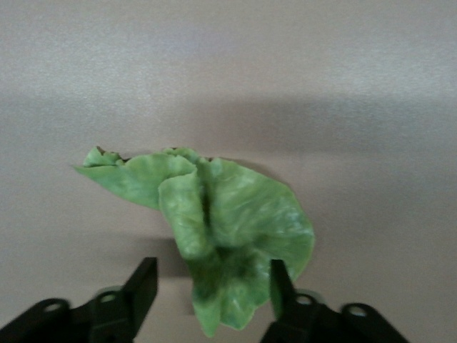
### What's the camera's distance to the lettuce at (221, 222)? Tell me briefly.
About 15.9 cm.

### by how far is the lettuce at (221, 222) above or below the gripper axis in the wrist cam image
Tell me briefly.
3.5 cm up in the wrist view.

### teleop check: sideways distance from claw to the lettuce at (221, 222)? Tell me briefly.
Roughly 0.5 cm right.

